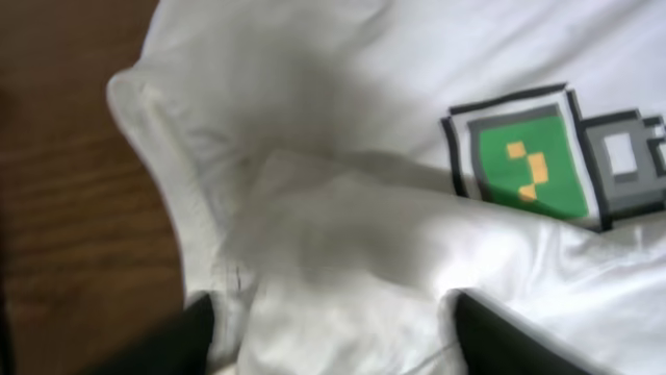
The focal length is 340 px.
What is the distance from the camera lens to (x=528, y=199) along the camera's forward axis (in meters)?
0.190

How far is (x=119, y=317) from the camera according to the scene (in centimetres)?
18.3

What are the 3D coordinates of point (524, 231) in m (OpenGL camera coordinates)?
(0.104, -0.024, -0.184)

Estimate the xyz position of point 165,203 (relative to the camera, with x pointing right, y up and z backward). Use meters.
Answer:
(-0.096, -0.009, -0.190)

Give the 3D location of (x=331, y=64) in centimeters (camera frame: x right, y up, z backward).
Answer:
(-0.2, 7.3, -20.0)

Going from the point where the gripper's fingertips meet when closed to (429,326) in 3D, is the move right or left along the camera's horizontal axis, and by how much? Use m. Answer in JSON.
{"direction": "right", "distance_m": 0.050}

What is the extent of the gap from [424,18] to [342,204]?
0.404 ft

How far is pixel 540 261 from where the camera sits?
18.6cm

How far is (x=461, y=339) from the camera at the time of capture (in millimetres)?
84

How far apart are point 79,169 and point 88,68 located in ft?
0.200

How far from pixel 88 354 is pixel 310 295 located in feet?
0.410

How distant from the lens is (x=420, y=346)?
0.578ft

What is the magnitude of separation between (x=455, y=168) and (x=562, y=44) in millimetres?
101

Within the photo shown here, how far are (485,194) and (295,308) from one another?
123 mm

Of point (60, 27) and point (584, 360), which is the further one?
point (60, 27)

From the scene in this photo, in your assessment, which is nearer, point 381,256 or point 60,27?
point 381,256

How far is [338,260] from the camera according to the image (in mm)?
181

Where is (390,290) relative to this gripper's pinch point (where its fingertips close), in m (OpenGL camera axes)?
(0.030, -0.020, -0.084)

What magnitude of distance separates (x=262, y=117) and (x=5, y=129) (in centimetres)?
15.0

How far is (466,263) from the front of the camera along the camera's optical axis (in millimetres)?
180

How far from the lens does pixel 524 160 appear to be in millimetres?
193

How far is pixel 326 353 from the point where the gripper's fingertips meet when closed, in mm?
96

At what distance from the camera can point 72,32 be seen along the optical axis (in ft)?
0.663

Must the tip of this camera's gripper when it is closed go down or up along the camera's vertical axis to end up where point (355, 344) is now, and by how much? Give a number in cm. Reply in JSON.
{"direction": "down", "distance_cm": 4.8}
